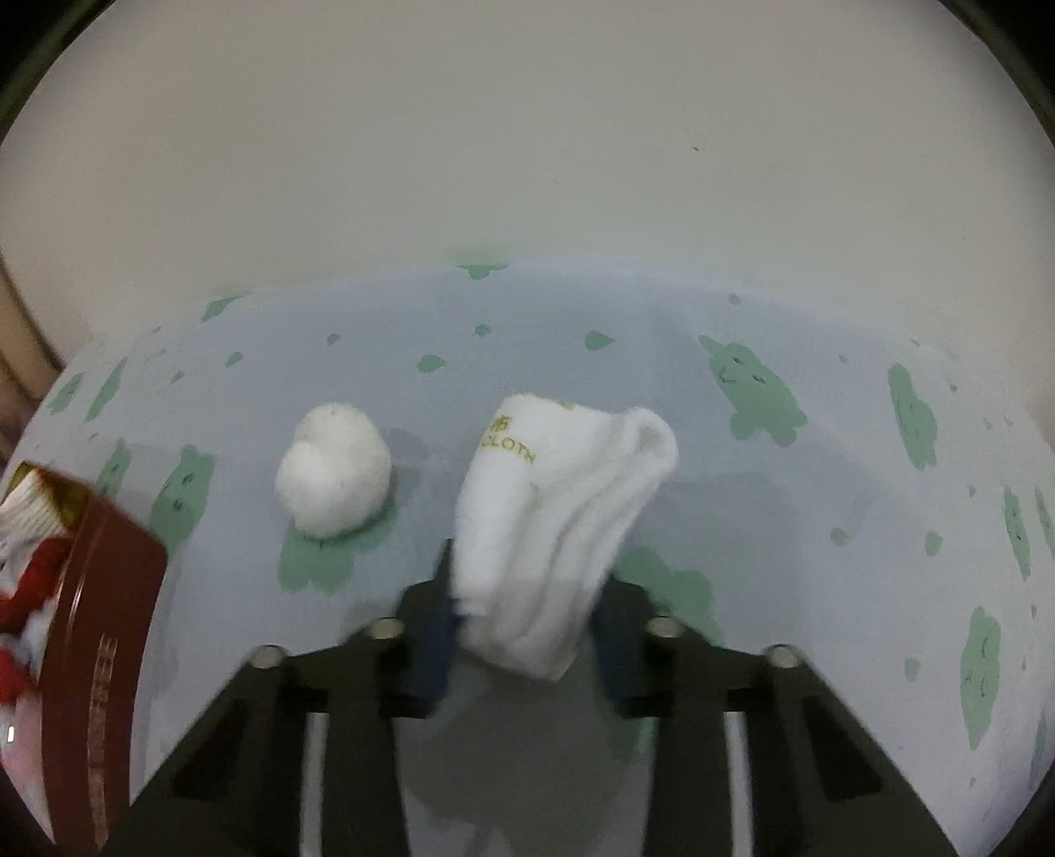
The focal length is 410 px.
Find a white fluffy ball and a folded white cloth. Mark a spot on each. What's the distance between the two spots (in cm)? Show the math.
White fluffy ball: at (333, 478), depth ≈ 11.2 cm
Folded white cloth: at (561, 508), depth ≈ 10.1 cm
Difference across the image ≈ 6.6 cm
Depth difference = 11.2 − 10.1 = 1.1 cm
Total distance = √(difference across the image² + depth difference²) = √(6.6² + 1.1²) = 6.7 cm
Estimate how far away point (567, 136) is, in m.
0.157
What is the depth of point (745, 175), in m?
0.152
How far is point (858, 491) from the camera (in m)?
0.130
